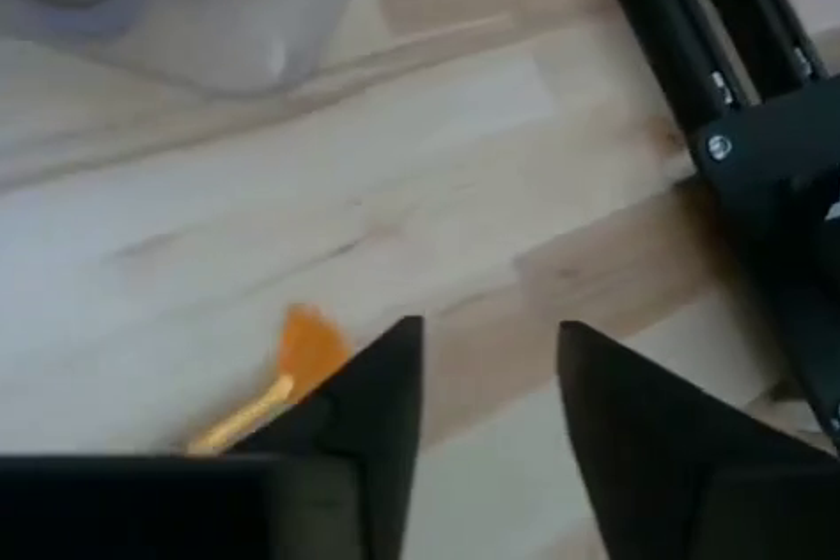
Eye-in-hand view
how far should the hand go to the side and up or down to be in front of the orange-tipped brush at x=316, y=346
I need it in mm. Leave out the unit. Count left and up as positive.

(+48, -34)

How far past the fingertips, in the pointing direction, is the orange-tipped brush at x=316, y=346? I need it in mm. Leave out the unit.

56

